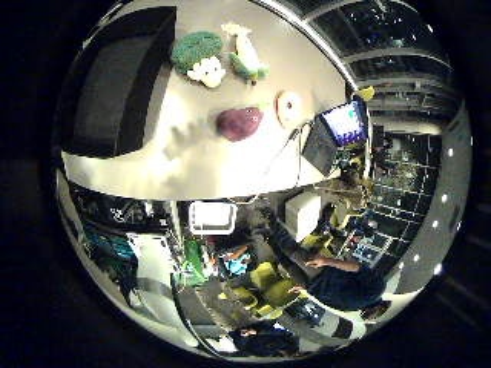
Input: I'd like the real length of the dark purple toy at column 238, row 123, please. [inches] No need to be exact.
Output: About 5 in
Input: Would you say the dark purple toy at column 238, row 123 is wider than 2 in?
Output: Yes
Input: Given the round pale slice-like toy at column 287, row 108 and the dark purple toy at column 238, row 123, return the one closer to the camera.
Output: The dark purple toy
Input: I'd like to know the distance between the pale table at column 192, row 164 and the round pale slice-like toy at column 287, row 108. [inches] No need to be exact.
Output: About 16 in
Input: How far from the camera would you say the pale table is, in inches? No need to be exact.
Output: About 12 in
